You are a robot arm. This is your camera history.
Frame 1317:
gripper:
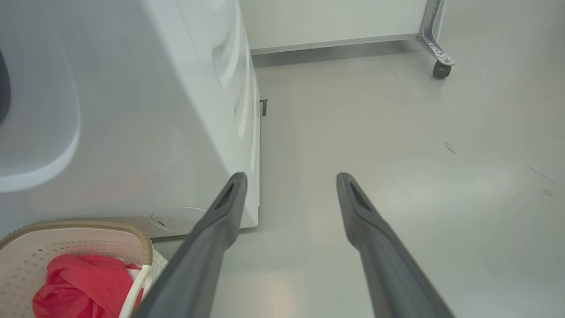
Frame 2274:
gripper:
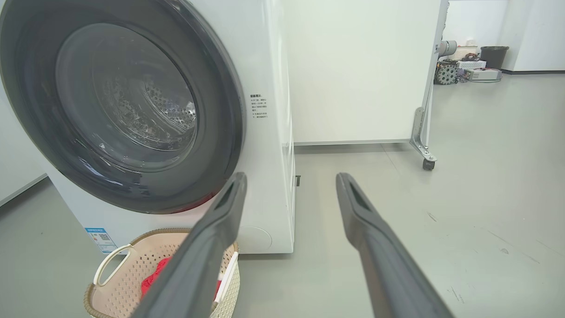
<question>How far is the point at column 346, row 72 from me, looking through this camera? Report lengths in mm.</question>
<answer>888 mm</answer>
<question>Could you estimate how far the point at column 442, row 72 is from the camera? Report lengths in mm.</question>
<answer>2079 mm</answer>
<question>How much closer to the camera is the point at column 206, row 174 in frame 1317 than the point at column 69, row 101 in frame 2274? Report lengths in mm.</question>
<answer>156 mm</answer>
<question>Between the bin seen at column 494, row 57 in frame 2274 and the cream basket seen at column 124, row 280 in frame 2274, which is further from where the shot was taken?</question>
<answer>the bin</answer>
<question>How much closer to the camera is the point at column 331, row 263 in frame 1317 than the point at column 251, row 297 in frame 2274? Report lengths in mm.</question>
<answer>148 mm</answer>
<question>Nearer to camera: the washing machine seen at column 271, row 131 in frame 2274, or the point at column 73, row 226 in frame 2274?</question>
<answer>the washing machine seen at column 271, row 131 in frame 2274</answer>
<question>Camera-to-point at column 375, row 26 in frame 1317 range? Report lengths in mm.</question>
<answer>688 mm</answer>
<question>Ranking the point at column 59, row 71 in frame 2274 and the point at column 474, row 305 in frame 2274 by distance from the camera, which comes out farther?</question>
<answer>the point at column 474, row 305 in frame 2274</answer>
